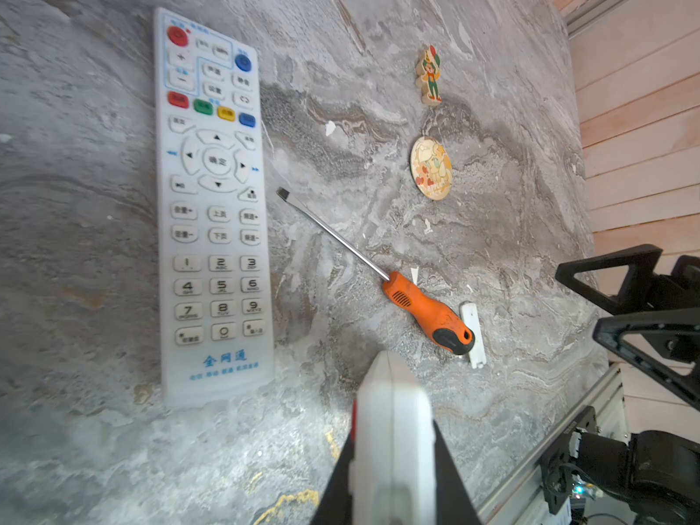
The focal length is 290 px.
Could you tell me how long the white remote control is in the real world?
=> 0.180 meters
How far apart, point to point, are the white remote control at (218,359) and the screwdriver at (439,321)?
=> 0.159 meters
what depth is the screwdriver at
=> 0.243 meters
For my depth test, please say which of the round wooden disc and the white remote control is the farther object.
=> the round wooden disc
